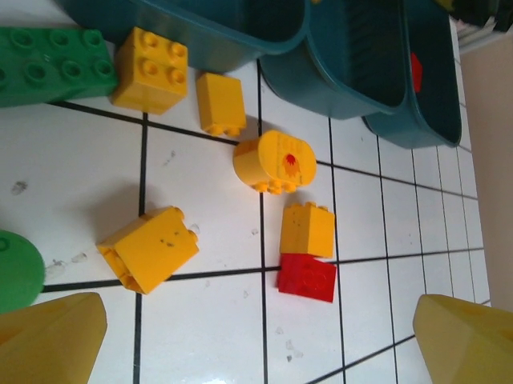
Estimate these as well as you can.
Input: Which vertical line of a 3x3 composition grid lies closer to the green brick located at (49, 64): left or right?
A. right
B. left
Output: B.
Input: Which side of the image has the green brick located at (49, 64) in it, left or right?
A. left
B. right
Output: A.
Input: If you cut the picture in two and binned the half with the round green lego located at (22, 266), which half, right or left, did you bin?
A. left
B. right
Output: A.
Input: Dragging the mouse pointer from the yellow brick located at (220, 92) to the round green lego located at (22, 266) in this image, which way would it move, right or left?
A. left
B. right
Output: A.
Input: Scanning the photo from the right edge inward, does the red block located at (305, 276) show up later than the yellow brick located at (220, 92)?
A. yes
B. no
Output: B.
